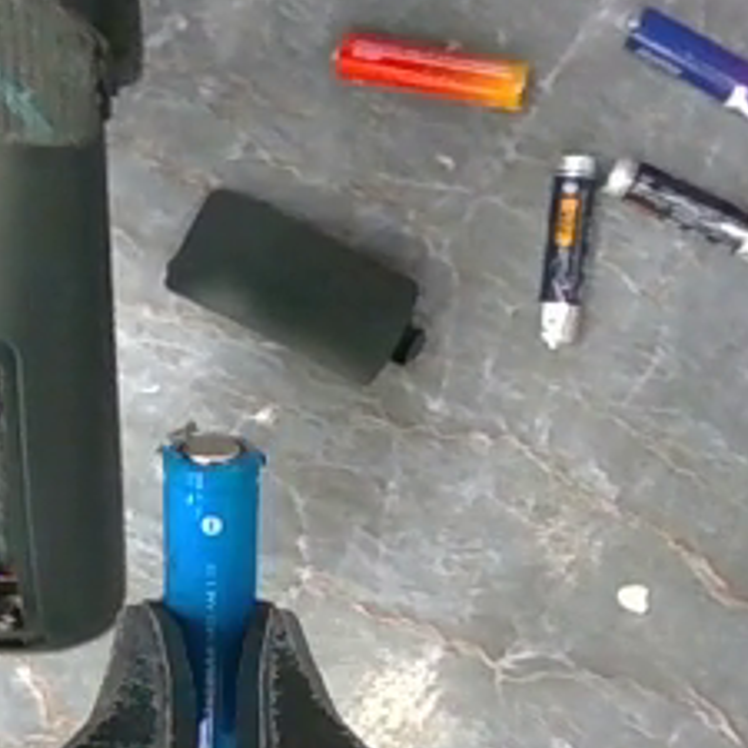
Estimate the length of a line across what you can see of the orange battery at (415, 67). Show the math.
Actual size ≈ 4.2 cm
Edge pixels: (338, 54), (525, 87)
Size in the image = √((525 - 338)² + (87 - 54)²) = 190 px
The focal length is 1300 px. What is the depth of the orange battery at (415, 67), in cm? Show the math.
Depth = focal length × actual size / size in the image = 1300 × 4.2 / 190 = 28.7 cm
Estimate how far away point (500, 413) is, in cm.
30.8
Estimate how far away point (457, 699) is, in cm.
32.0
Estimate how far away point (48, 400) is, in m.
0.177
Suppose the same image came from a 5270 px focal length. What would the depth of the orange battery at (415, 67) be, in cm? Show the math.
Depth = focal length × actual size / size in the image = 5270 × 4.2 / 190 = 116.5 cm
